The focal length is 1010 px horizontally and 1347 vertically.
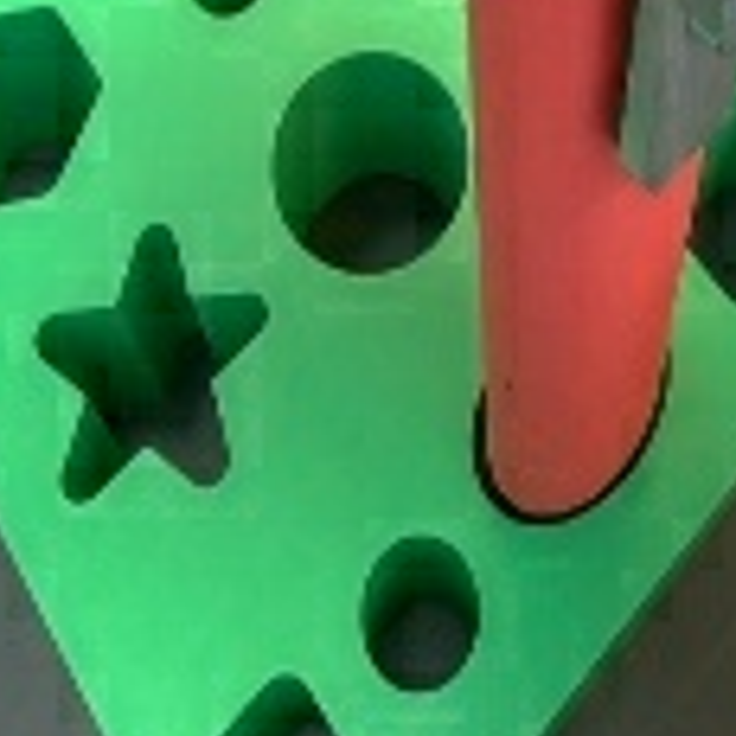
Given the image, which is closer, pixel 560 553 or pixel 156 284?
pixel 560 553

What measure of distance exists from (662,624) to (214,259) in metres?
0.140

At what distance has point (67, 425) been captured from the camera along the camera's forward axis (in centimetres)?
25.3

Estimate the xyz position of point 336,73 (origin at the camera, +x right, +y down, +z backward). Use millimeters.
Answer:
(-9, -63, -282)

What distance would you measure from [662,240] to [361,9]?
0.135m

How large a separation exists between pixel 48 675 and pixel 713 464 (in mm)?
179

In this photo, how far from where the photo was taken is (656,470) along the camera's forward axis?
0.236m

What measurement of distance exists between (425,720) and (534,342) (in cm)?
7.2

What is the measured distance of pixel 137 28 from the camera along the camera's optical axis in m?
0.287

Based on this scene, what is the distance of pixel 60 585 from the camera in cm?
24.1

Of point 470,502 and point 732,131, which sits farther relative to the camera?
point 732,131

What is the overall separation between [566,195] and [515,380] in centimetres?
4.6

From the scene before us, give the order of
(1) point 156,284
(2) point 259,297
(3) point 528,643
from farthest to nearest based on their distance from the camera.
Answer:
(1) point 156,284, (2) point 259,297, (3) point 528,643

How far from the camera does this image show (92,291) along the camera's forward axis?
26.3 centimetres

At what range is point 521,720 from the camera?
223 mm

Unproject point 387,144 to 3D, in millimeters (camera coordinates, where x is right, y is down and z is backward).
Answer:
(6, -52, -308)

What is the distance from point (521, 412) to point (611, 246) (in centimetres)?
4.4

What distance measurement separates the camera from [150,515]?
0.801ft

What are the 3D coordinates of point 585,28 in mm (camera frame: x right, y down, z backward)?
(31, -36, -139)

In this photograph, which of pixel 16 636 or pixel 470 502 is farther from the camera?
pixel 16 636

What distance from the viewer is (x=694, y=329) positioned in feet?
0.806

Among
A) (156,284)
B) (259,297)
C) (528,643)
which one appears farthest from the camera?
(156,284)

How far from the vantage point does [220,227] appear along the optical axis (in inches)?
10.45
